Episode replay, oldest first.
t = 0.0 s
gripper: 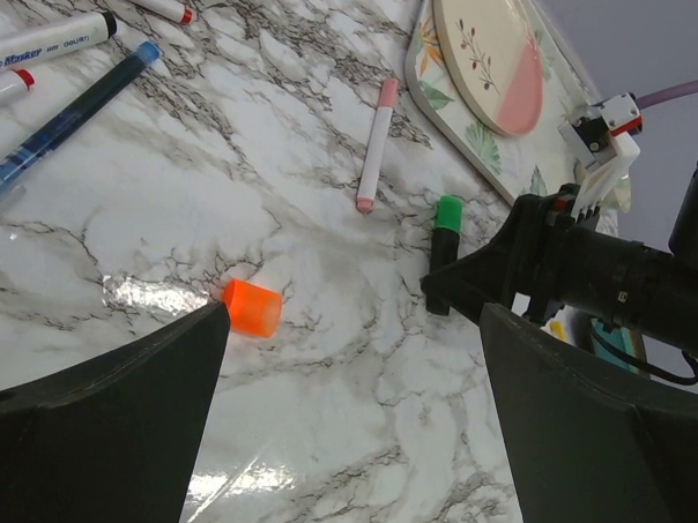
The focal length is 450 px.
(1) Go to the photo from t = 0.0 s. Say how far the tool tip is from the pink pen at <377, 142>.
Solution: Approximately 0.229 metres.
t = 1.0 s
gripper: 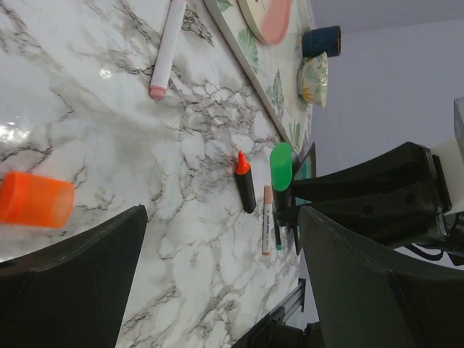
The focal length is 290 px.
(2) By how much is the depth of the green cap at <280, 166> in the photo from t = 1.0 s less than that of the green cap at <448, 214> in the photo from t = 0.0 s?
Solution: 0.178 metres.
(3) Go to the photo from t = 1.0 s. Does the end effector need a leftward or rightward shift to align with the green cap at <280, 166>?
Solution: Right.
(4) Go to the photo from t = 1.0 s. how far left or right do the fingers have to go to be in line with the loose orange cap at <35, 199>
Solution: 0.095 metres left.
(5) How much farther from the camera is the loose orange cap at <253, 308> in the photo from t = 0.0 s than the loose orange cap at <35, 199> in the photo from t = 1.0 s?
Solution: 0.105 metres.
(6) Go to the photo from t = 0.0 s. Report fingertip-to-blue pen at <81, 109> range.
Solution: Approximately 0.165 metres.
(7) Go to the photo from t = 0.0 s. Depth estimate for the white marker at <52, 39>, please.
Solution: Approximately 0.202 metres.
